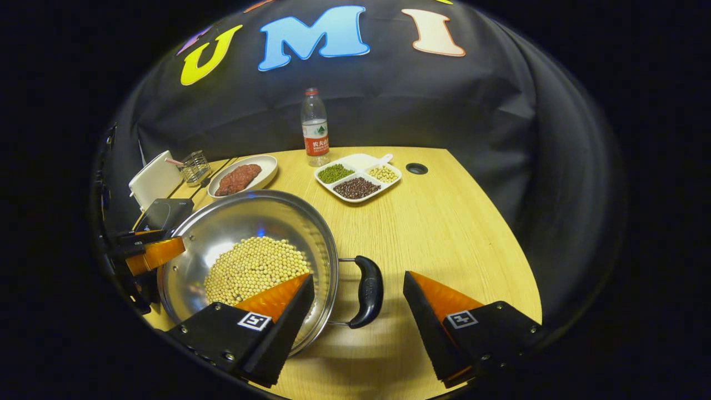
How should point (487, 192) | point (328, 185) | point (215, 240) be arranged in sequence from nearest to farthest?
point (215, 240) < point (328, 185) < point (487, 192)

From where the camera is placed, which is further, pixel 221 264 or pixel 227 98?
pixel 227 98

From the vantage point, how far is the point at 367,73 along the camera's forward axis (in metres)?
0.356

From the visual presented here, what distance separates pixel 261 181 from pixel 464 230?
0.417 m

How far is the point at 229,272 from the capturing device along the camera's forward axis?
0.625ft

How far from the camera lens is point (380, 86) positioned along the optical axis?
0.383 m

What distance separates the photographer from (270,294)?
4.01 inches

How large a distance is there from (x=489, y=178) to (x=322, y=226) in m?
0.586

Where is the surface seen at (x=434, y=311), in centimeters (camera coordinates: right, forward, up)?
(4.7, 8.1, -7.3)

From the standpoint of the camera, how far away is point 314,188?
0.366 metres

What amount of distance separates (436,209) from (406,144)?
30.0cm

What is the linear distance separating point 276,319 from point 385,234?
0.207 metres

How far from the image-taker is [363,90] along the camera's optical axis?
0.398 m

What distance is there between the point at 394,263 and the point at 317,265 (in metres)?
0.098

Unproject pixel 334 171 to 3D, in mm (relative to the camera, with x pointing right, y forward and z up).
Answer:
(-49, 391, 81)

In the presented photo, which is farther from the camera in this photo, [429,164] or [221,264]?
[429,164]

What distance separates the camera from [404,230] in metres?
0.261

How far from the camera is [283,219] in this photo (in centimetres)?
23.7

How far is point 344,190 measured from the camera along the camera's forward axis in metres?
0.328

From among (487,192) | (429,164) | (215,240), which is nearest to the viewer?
(215,240)

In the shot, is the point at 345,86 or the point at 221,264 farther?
the point at 345,86

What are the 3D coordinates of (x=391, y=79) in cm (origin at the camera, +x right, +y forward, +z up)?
(9.4, 36.3, 38.1)

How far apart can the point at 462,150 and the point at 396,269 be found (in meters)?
0.478
